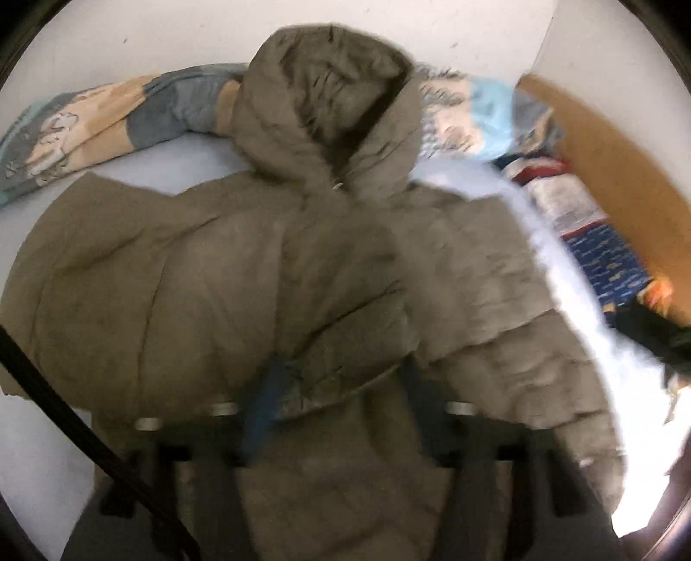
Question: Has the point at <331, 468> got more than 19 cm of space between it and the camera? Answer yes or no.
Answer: No.

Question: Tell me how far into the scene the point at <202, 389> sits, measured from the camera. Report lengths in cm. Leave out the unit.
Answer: 12.8

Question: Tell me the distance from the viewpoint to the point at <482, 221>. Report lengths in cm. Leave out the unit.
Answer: 31.5

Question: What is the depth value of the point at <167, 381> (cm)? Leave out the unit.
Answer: 12.5

